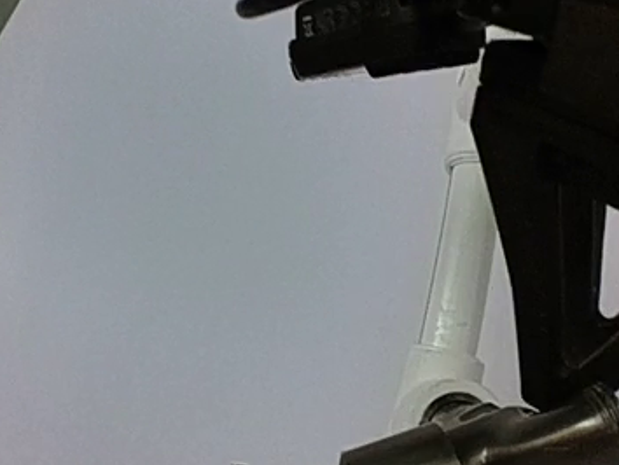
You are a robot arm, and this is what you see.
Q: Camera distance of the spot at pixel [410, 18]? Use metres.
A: 0.138 metres
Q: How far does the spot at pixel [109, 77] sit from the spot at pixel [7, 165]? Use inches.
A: 5.6 inches
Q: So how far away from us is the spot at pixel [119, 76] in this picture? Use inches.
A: 23.4 inches
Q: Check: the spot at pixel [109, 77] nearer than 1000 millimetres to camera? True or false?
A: True
